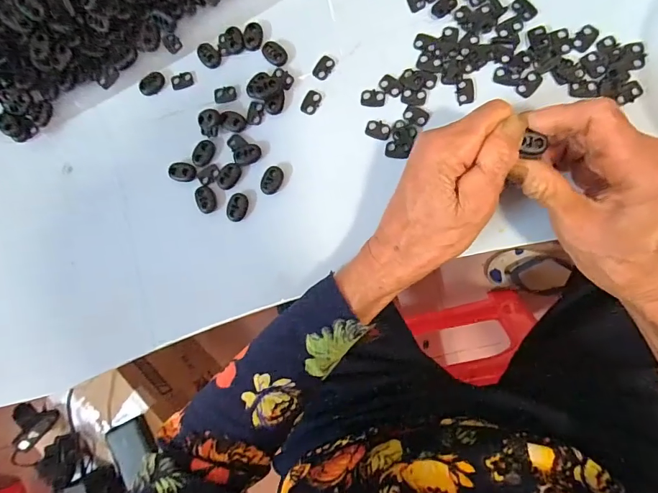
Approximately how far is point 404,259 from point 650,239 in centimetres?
13.2

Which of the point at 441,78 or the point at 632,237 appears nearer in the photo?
the point at 632,237

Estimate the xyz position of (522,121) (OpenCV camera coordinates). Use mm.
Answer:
(112, -73, 230)

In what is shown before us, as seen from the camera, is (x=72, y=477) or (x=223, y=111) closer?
(x=223, y=111)

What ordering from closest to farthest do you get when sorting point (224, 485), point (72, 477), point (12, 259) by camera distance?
point (224, 485) → point (12, 259) → point (72, 477)

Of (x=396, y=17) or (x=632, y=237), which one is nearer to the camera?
(x=632, y=237)

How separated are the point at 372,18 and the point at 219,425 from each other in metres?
0.31

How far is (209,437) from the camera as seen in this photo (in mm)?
279

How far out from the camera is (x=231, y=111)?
32.5 cm

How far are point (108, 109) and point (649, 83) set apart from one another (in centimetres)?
40.5

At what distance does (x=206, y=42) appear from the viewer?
333mm

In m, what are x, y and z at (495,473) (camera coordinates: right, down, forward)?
(0.122, 0.164, 0.292)

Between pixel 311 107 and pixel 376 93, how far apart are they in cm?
5.1

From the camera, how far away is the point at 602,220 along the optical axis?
0.22m

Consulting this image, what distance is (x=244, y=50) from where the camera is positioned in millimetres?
330

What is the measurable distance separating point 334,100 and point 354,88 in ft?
0.06

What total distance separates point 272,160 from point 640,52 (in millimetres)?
268

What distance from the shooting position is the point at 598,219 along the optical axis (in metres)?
0.22

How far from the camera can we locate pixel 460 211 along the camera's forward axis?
226mm

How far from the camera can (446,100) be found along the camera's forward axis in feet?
0.97

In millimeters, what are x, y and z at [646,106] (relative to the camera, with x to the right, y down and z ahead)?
(215, -94, 263)

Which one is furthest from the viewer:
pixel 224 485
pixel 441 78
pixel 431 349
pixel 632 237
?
pixel 431 349

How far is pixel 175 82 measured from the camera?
34.2cm
